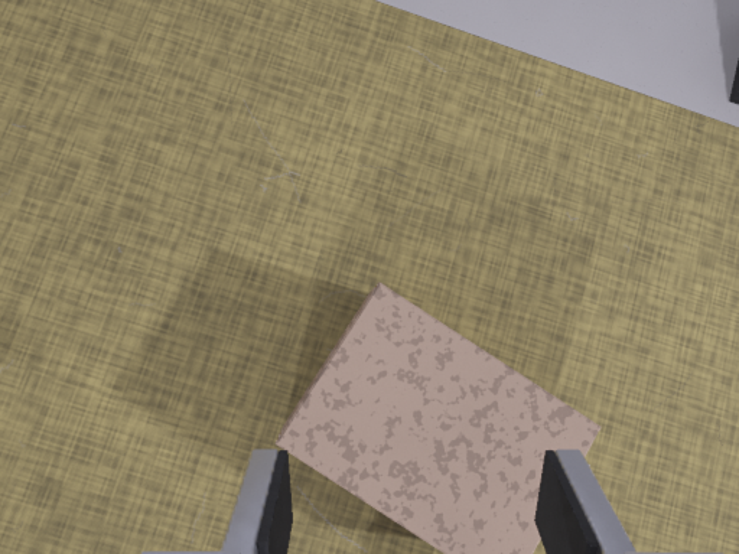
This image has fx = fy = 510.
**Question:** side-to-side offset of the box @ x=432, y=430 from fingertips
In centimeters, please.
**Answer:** 1.1 centimeters right or so.

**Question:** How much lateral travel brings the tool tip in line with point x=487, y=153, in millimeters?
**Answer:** 44 millimeters right to line up with point x=487, y=153.

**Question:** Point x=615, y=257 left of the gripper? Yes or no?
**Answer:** no

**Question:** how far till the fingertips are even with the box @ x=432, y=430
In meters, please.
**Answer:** About 0.055 meters along the axis.

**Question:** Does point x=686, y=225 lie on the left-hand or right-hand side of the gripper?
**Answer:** My answer: right.

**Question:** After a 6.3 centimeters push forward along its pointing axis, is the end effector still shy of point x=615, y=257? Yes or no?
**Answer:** yes

